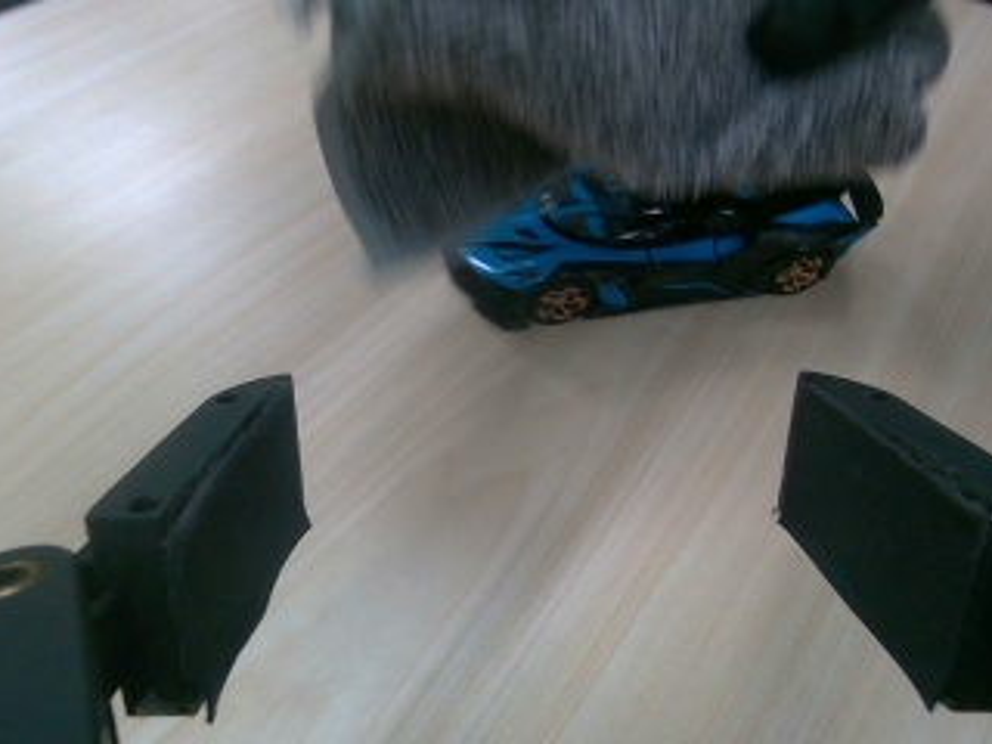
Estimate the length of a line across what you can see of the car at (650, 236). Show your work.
Physical size ~ 15.1 cm
Endpoints: (447, 263), (881, 207)
Apparent size = sqrt((881 - 447)**2 + (263 - 207)**2) = 438 px
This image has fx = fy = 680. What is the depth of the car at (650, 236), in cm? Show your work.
Depth = focal length * physical size / apparent size = 680 * 15.1 / 438 = 23.4 cm
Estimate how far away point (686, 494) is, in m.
0.200
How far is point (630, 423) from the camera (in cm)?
21.4
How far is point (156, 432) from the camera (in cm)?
20.4
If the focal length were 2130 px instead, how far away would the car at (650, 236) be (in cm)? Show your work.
Depth = focal length * physical size / apparent size = 2130 * 15.1 / 438 = 73.4 cm
